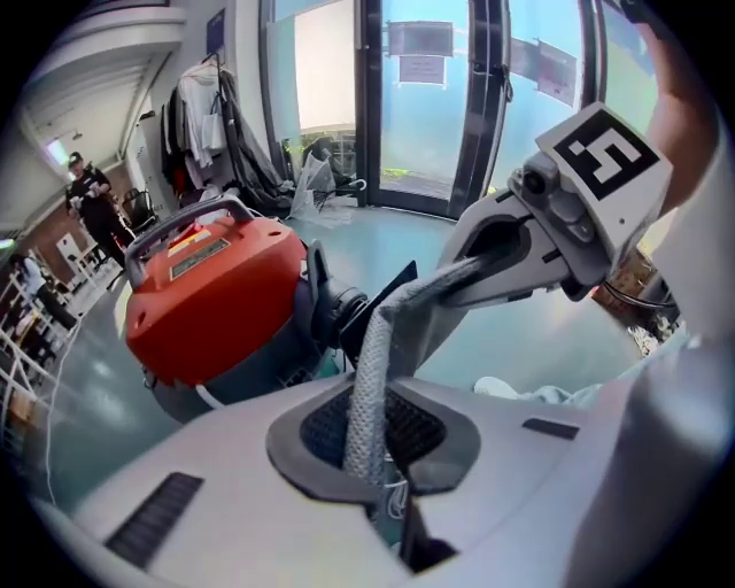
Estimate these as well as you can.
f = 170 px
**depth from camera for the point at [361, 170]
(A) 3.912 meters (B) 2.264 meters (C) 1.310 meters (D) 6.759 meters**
C

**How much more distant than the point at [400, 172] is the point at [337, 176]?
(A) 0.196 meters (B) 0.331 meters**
B

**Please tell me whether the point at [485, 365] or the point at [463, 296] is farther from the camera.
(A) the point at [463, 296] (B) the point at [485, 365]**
B

